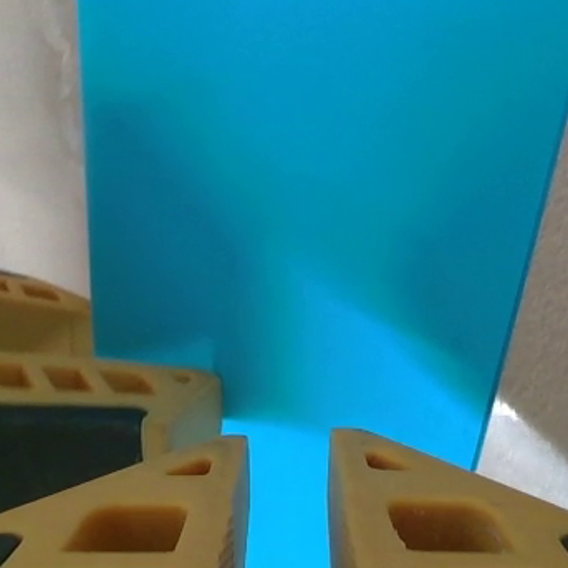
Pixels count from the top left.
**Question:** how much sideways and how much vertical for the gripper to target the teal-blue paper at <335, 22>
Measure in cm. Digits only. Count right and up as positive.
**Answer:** 0.7, 5.5

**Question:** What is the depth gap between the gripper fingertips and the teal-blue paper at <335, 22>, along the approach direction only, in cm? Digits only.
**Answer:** 3.7

